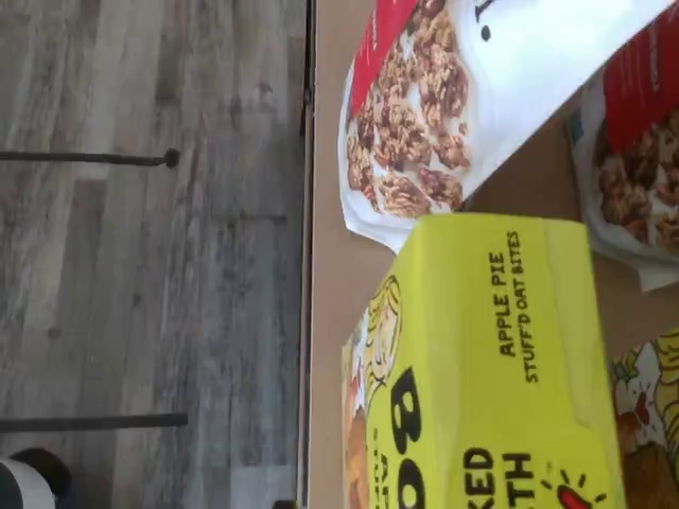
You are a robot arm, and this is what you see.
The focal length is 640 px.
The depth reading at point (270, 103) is 48 in.
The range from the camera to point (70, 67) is 48 in.
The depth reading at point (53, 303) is 41 in.
